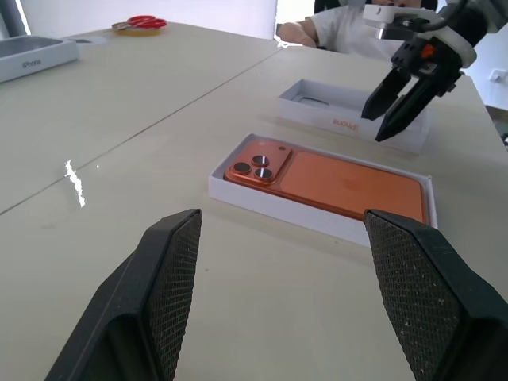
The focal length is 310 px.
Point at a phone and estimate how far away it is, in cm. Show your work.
Location: (332, 184)
Edges: (236, 157), (425, 210)
Span in the image = sqrt((425 - 236)**2 + (210 - 157)**2) = 196 px
True span ~ 16.1 cm
Distance from the camera = focal length * true span / span in the image = 310 * 16.1 / 196 = 25.5 cm
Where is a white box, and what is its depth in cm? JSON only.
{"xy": [305, 216], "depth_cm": 24.2}
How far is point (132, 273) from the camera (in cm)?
6.6
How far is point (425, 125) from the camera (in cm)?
37.2
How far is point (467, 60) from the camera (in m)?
0.285
